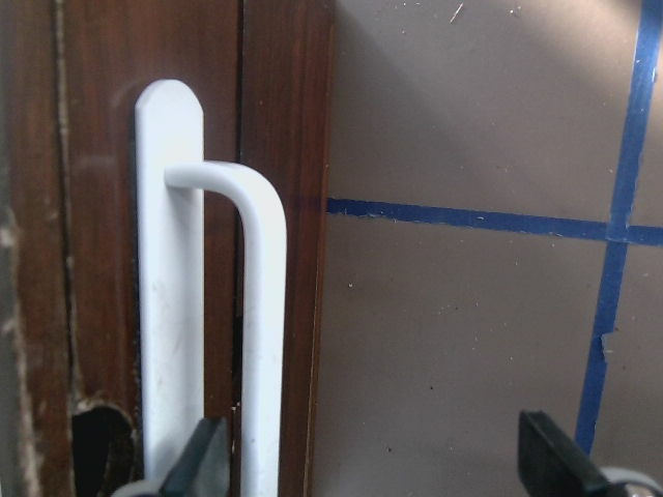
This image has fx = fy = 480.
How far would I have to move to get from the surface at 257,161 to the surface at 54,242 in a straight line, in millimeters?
101mm

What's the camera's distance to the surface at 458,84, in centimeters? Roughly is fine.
26cm

